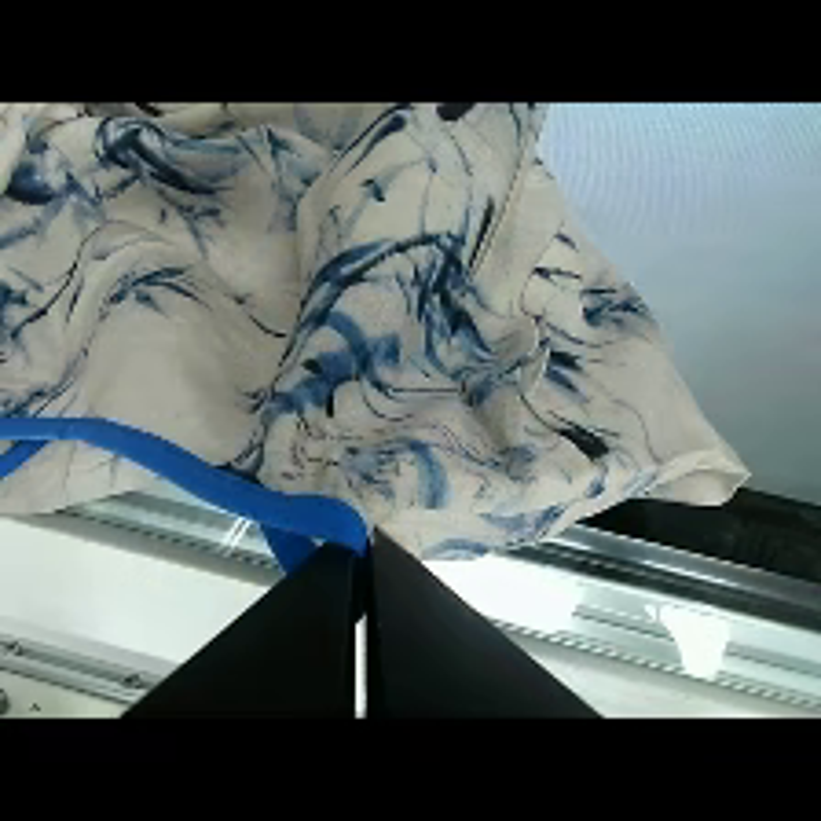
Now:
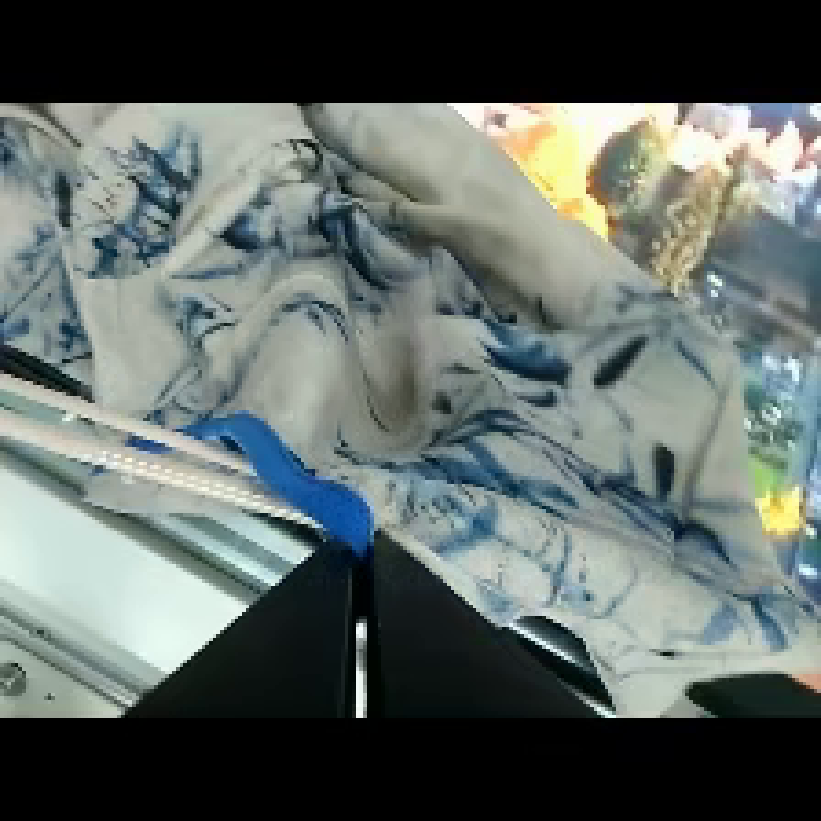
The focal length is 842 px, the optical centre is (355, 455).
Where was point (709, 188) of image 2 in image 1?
out of view
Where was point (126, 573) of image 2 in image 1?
[76, 569]
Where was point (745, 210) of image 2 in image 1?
out of view
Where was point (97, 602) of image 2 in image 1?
[58, 605]
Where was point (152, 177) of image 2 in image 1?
out of view
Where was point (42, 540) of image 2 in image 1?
out of view
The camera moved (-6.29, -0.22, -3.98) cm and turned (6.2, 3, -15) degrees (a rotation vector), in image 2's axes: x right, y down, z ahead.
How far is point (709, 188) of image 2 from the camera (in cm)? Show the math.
Same point in image 1: out of view, so can't triangulate
Depth ≈ 39.2 cm
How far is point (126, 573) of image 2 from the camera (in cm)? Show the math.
Same point in image 1: (76, 569)
Lens distortion: small
Without the rotation = (76, 569) rotated by (-6.2, -3, 15) degrees = (-11, 580)
Shift in x = -11 − 126 = -137 px
Pixels from centre = -11 − 355 = -366 px
Depth = (focal length × move right − pixels from centre × move ahead) / shift = (842 × (-6.29) − (-366) × (-3.98)) / (-137) = (-5296.18 − 1456.68) / (-137) = -6752.86 / (-137) = 49.3 cm
